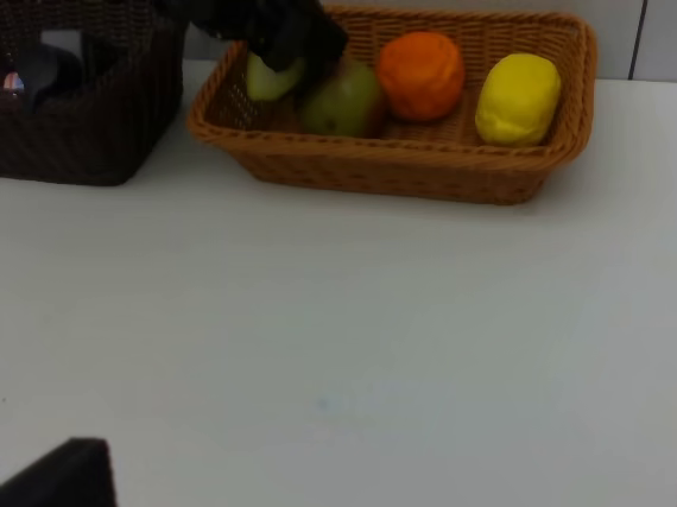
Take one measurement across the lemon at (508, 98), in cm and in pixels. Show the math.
Actual size: about 5.6 cm
Edge pixels: (482, 92), (555, 110)
Size in the image = sqrt((555 - 482)^2 + (110 - 92)^2) = 75 px
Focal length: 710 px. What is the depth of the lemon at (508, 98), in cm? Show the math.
Distance from the camera = focal length * actual size / size in the image = 710 * 5.6 / 75 = 53.0 cm
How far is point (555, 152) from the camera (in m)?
0.485
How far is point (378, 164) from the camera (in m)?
0.520
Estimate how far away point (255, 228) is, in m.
0.558
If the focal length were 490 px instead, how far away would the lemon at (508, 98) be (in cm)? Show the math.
Distance from the camera = focal length * actual size / size in the image = 490 * 5.6 / 75 = 36.6 cm
